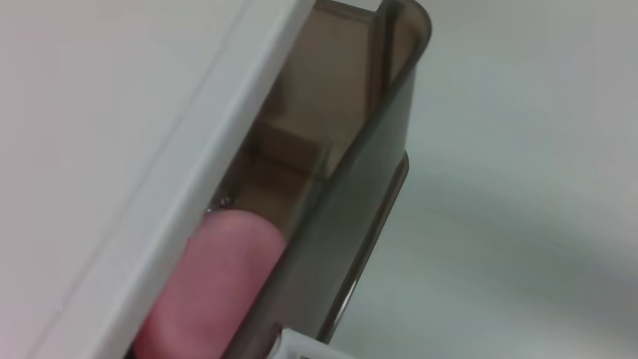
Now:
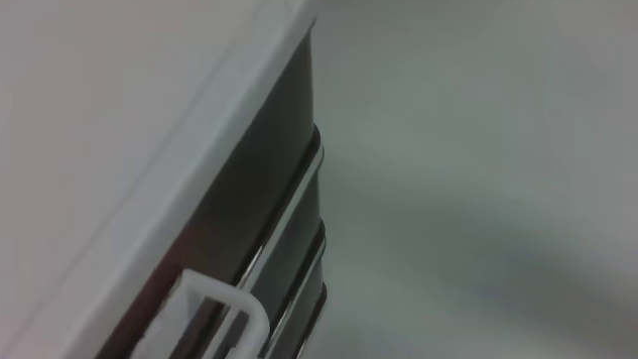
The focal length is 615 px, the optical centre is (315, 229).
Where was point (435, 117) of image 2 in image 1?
[449, 98]
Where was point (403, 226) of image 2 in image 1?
[421, 213]
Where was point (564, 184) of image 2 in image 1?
[587, 162]
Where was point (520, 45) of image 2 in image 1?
[534, 19]
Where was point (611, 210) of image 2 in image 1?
[636, 188]
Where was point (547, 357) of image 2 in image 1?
[575, 343]
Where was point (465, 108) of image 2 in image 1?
[479, 87]
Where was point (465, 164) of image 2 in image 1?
[482, 146]
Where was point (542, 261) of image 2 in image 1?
[567, 244]
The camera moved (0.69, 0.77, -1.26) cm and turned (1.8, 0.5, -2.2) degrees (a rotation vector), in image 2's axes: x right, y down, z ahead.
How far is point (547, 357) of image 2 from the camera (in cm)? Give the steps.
In image 1: (575, 343)
Lens distortion: small
Without the rotation = (575, 343) rotated by (-1.8, -0.5, 2.2) degrees = (565, 373)
Disparity in x = 565 - 547 = 18 px
Pixels from centre = 565 - 315 = 250 px
Depth = (focal length · move right - pixels from centre · move ahead) / disparity = (615 · 0.69 - 250 · (-1.26)) / 18 = (424.35 - (-315)) / 18 = 739.35 / 18 = 41.1 cm
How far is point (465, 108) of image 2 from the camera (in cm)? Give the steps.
In image 1: (479, 87)
Lens distortion: small
Without the rotation = (479, 87) rotated by (-1.8, -0.5, 2.2) degrees = (477, 114)
Disparity in x = 477 - 465 = 12 px
Pixels from centre = 477 - 315 = 162 px
Depth = (focal length · move right - pixels from centre · move ahead) / disparity = (615 · 0.69 - 162 · (-1.26)) / 12 = (424.35 - (-204.12)) / 12 = 628.47 / 12 = 52.4 cm
